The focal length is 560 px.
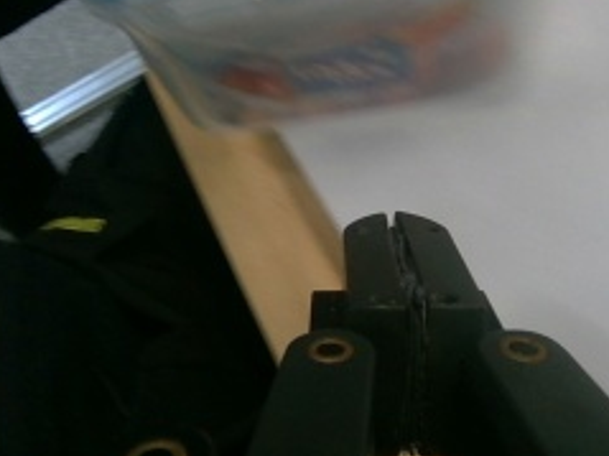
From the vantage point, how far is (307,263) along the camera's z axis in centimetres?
17.3

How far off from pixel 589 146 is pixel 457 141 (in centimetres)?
3.9

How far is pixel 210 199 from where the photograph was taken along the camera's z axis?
7.80 inches

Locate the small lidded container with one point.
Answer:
(314,11)

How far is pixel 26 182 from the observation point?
0.466 meters

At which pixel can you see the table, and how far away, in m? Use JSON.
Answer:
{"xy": [243, 217], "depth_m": 0.189}

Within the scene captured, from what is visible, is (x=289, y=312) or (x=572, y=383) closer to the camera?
(x=572, y=383)

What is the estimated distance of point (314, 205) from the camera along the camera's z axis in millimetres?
181

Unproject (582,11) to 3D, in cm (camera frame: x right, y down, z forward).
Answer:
(9.3, -7.2, 17.8)

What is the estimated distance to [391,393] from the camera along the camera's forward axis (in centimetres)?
7.8

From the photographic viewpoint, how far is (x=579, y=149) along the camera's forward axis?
15.8 centimetres

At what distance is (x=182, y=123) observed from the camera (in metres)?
0.218

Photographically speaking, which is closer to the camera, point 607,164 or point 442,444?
point 442,444

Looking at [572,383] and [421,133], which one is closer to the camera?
[572,383]

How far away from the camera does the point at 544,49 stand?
176 mm

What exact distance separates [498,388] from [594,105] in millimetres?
131

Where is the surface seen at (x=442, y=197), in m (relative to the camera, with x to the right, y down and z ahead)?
(0.042, -0.009, 0.166)

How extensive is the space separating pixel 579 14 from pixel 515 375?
159mm

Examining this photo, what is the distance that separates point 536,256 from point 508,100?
0.184 ft
